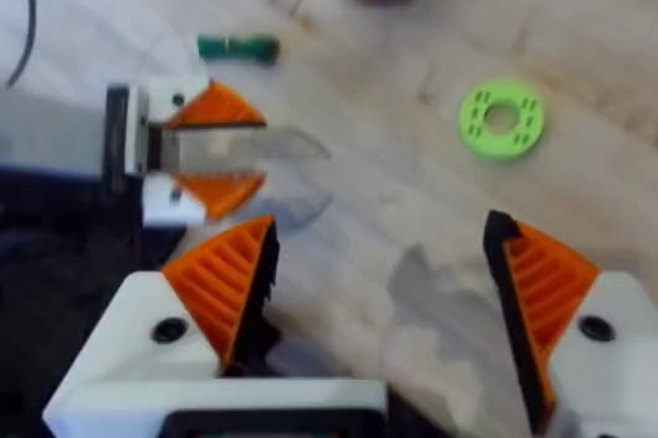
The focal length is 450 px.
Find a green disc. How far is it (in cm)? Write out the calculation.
Location: (505, 93)
Opposite edges: (459, 119), (543, 119)
Span in the image = 543 − 459 = 84 px
Real span ≈ 8.6 cm
Distance = focal length × real span / span in the image = 450 × 8.6 / 84 = 46.1 cm
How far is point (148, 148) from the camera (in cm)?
37.0
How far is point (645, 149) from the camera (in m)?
0.47
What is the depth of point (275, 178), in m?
0.54
